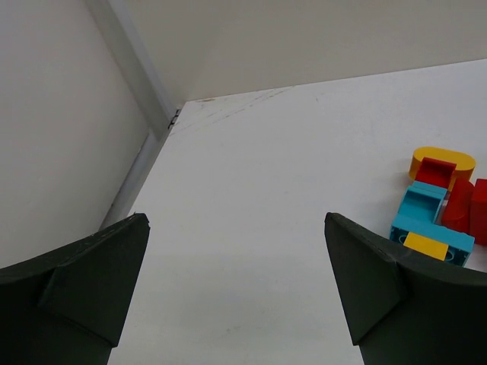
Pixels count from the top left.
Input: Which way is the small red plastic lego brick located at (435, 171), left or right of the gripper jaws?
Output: Right
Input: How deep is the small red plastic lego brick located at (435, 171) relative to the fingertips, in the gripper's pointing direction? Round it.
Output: 13 cm
